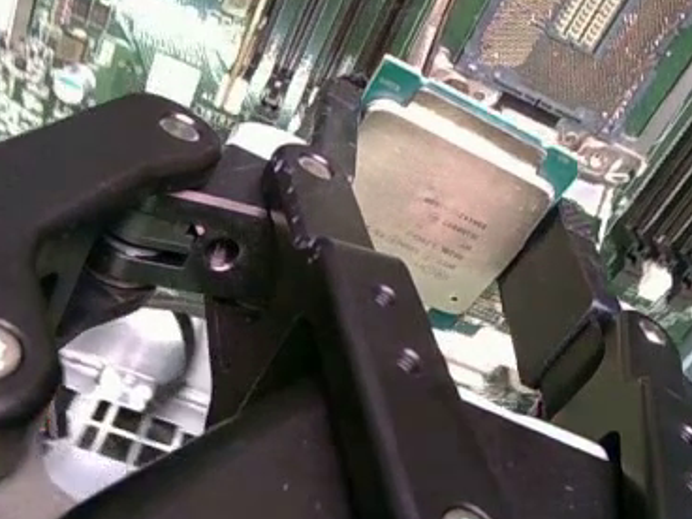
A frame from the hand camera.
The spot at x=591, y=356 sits 12 cm from the camera.
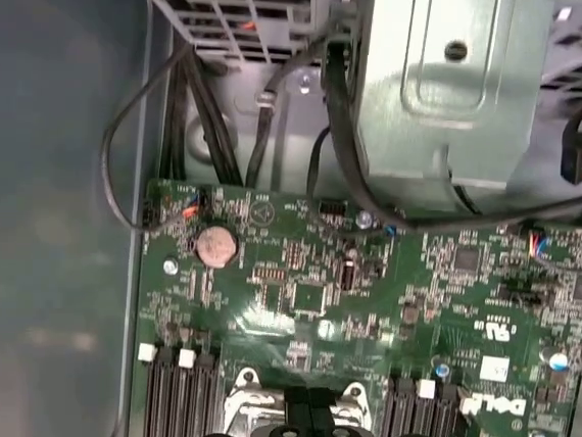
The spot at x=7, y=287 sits 12 cm from the camera.
